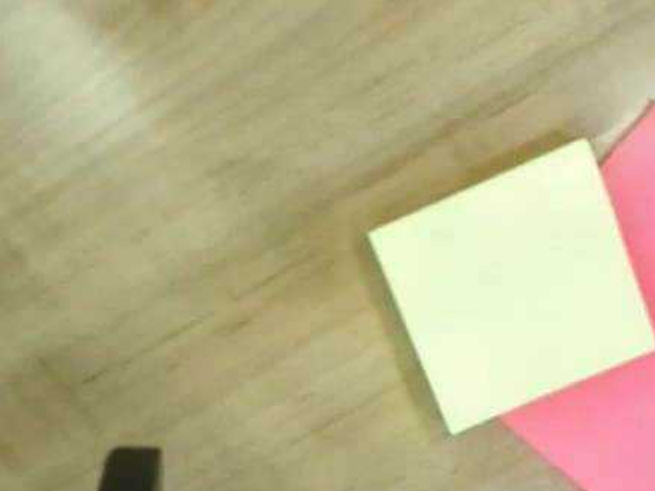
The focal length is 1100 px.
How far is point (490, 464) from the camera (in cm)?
27.2
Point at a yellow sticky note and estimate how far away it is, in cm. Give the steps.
Position in the image: (505, 262)
Edges: (410, 332), (622, 242)
Size in the image = sqrt((622 - 410)**2 + (332 - 242)**2) = 230 px
True size ~ 5.1 cm
Distance = focal length * true size / size in the image = 1100 * 5.1 / 230 = 24.4 cm
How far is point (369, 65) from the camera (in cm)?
23.7
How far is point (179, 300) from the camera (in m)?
0.253
